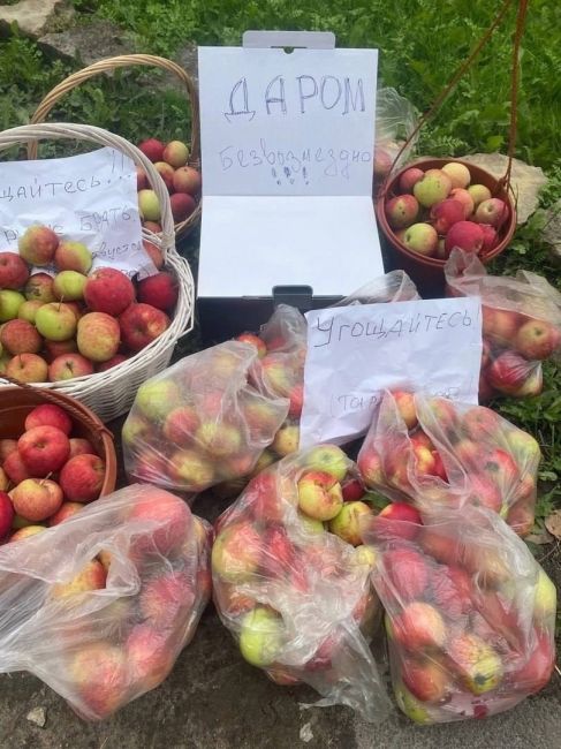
Please tell me the depth of the plastic bag of apples seen at (302,579) as seen from the camera.
[A] 0.5 m
[B] 1.2 m
[C] 0.8 m
B
Give me the range from the camera to the wicker basket seen at (127,63).
[A] 0.4 m
[B] 1.0 m
[C] 1.5 m
[D] 0.6 m
C
How far is the apple seen at (98,337) from me, looking through this camera?
[A] 1.4 m
[B] 2.2 m
A
Range to the spot at pixel (263,402)?
[A] 0.4 m
[B] 2.3 m
[C] 0.8 m
[D] 1.4 m
D
How much distance lies between the spot at pixel (532,97) and the plastic bag of apples seen at (302,579), point to point?
[A] 2.6 m
[B] 5.1 m
[C] 1.3 m
C
